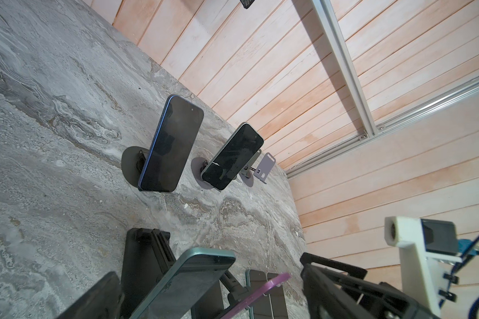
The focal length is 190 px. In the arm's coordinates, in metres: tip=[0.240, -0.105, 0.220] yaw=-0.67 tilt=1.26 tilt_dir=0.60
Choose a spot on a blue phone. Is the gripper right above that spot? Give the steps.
Blue phone: pixel (182, 116)
Going straight down, the gripper lands at: (86, 306)
Error right in the image ≈ 0.013 m
Error up in the image ≈ 0.214 m
Image right, in the arm's axes = (cos(yaw), sin(yaw)) = (cos(-0.67), sin(-0.67)) = (0.784, -0.621)
Image up, in the arm's axes = (-sin(yaw), cos(yaw)) = (0.621, 0.784)
Move = error right × image right + error up × image up = 0.013 × (0.784, -0.621) + 0.214 × (0.621, 0.784) = (0.143, 0.160) m
Target = tip + move = (0.240, -0.105) + (0.143, 0.160) = (0.383, 0.055) m
Length of the move = √(0.143² + 0.160²) = 0.215 m
Lined up (within 0.02 m)? 0.215 ≥ 0.02, so no
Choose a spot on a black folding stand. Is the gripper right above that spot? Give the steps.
Black folding stand: pixel (148, 255)
Going straight down, the gripper lands at: (86, 306)
Error right in the image ≈ 0.061 m
Error up in the image ≈ 0.063 m
Image right, in the arm's axes = (cos(yaw), sin(yaw)) = (cos(-0.67), sin(-0.67)) = (0.784, -0.621)
Image up, in the arm's axes = (-sin(yaw), cos(yaw)) = (0.621, 0.784)
Move = error right × image right + error up × image up = 0.061 × (0.784, -0.621) + 0.063 × (0.621, 0.784) = (0.087, 0.012) m
Target = tip + move = (0.240, -0.105) + (0.087, 0.012) = (0.327, -0.093) m
Length of the move = √(0.087² + 0.012²) = 0.088 m
Lined up (within 0.02 m)? 0.088 ≥ 0.02, so no
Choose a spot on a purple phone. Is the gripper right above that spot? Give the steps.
Purple phone: pixel (282, 277)
Going straight down, the gripper lands at: (86, 306)
Error right in the image ≈ 0.185 m
Error up in the image ≈ 0.032 m
Image right, in the arm's axes = (cos(yaw), sin(yaw)) = (cos(-0.67), sin(-0.67)) = (0.784, -0.621)
Image up, in the arm's axes = (-sin(yaw), cos(yaw)) = (0.621, 0.784)
Move = error right × image right + error up × image up = 0.185 × (0.784, -0.621) + 0.032 × (0.621, 0.784) = (0.165, -0.090) m
Target = tip + move = (0.240, -0.105) + (0.165, -0.090) = (0.405, -0.195) m
Length of the move = √(0.165² + (-0.090)²) = 0.188 m
Lined up (within 0.02 m)? 0.188 ≥ 0.02, so no
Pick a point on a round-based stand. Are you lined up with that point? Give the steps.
Round-based stand: pixel (130, 156)
Going straight down, the gripper lands at: (86, 306)
Error right in the image ≈ -0.010 m, ignoring height (the point only appears right of the landing spot because of the viewpoint)
Error up in the image ≈ 0.206 m
Image right, in the arm's axes = (cos(yaw), sin(yaw)) = (cos(-0.67), sin(-0.67)) = (0.784, -0.621)
Image up, in the arm's axes = (-sin(yaw), cos(yaw)) = (0.621, 0.784)
Move = error right × image right + error up × image up = -0.010 × (0.784, -0.621) + 0.206 × (0.621, 0.784) = (0.120, 0.168) m
Target = tip + move = (0.240, -0.105) + (0.120, 0.168) = (0.360, 0.063) m
Length of the move = √(0.120² + 0.168²) = 0.206 m
Lined up (within 0.02 m)? 0.206 ≥ 0.02, so no
